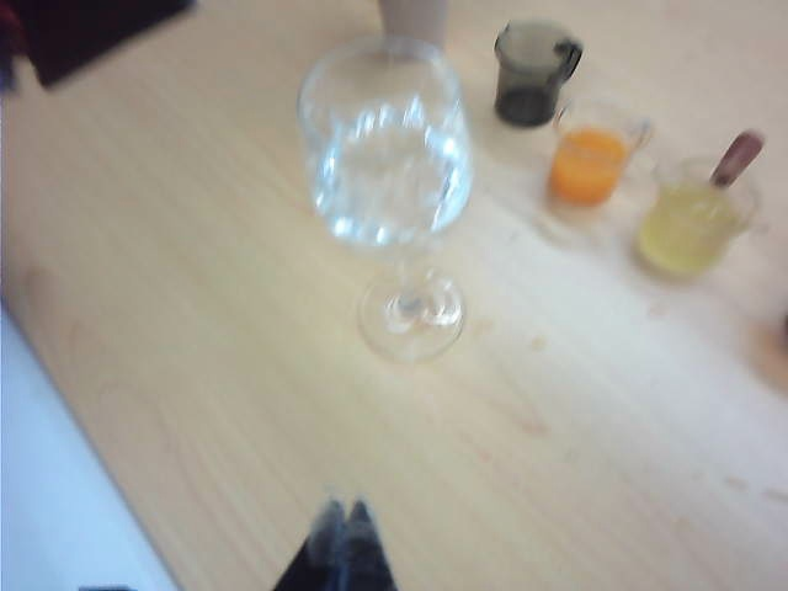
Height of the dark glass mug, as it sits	5.7 centimetres.
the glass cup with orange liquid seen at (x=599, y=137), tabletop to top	5.2 centimetres.
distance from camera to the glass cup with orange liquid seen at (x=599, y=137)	40.6 centimetres.
